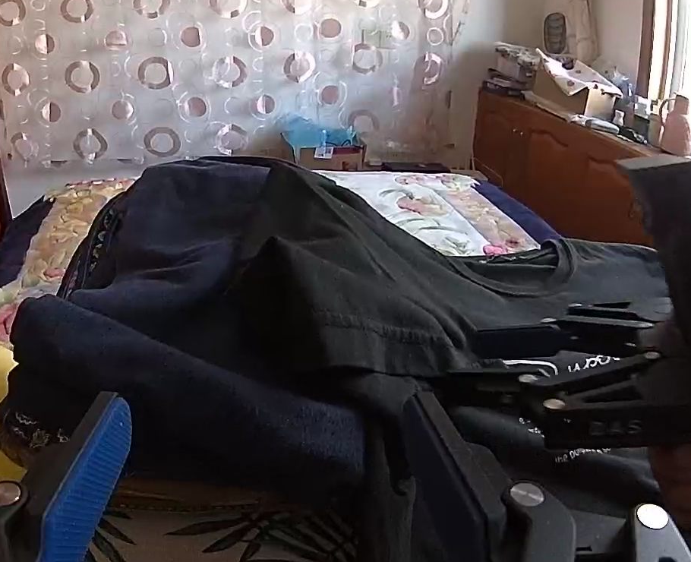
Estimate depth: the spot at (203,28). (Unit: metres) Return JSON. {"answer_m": 1.60}
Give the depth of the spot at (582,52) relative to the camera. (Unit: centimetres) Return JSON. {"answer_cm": 172}
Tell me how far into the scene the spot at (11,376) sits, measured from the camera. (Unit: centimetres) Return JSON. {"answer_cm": 15}
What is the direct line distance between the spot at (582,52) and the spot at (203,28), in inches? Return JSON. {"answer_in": 64}
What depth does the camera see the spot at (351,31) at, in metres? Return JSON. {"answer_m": 1.77}
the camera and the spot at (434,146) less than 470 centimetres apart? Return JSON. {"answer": true}
